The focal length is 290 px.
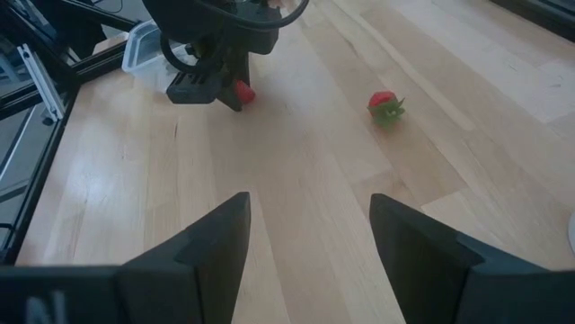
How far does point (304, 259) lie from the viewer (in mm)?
267

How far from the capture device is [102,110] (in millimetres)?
550

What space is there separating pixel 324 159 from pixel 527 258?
0.629 feet

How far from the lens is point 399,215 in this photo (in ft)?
0.277

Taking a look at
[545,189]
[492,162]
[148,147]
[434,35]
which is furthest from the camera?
[148,147]

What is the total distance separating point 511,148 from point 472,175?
0.151 ft

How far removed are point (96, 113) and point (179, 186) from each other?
0.310 meters

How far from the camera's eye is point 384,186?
0.941ft

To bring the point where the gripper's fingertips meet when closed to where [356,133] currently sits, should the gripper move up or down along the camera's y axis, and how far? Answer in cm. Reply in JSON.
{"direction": "up", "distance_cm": 4.9}

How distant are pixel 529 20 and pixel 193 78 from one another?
0.414 metres

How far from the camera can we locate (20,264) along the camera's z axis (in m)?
0.371

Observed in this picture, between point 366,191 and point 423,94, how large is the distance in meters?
0.145

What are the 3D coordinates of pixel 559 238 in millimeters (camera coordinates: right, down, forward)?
(205, 59, 218)

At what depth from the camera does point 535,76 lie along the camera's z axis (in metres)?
0.309

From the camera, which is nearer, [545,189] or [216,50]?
[545,189]

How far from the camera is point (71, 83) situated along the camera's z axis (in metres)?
0.630

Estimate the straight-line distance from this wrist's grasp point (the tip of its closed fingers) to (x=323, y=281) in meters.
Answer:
0.167

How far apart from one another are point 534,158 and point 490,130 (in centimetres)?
4.5

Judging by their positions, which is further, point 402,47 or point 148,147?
point 148,147

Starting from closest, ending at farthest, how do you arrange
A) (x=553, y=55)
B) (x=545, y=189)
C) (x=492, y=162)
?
(x=545, y=189) < (x=492, y=162) < (x=553, y=55)

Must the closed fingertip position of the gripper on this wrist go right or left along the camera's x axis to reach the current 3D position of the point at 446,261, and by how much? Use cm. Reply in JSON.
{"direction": "right", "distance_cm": 2.5}

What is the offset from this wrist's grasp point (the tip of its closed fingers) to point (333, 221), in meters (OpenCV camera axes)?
(0.034, 0.040, 0.171)

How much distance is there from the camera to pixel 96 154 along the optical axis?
46.6cm

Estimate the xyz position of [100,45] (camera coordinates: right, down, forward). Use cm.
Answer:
(-44.3, -27.2, 68.8)

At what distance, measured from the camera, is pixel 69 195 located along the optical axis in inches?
16.66

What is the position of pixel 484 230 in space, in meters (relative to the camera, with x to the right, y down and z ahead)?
(0.161, 0.058, 0.236)

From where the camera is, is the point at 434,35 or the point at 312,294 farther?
the point at 434,35
